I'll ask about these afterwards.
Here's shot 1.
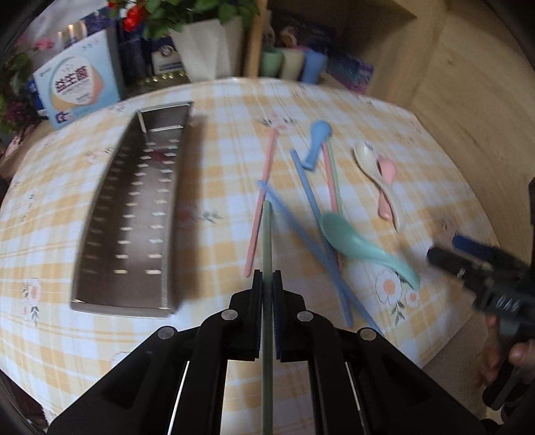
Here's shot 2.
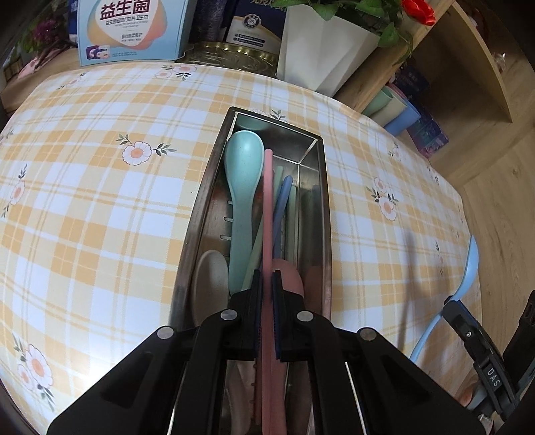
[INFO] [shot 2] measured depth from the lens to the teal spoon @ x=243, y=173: 17 centimetres
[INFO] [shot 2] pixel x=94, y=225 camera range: 12 centimetres
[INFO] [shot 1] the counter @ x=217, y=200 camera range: 22 centimetres
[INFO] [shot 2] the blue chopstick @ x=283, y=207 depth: 18 centimetres
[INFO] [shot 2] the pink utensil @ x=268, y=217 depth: 15 centimetres
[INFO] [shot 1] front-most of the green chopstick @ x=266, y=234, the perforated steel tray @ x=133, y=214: the green chopstick
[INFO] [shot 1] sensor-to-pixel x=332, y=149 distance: 29 centimetres
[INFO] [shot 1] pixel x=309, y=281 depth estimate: 18 centimetres
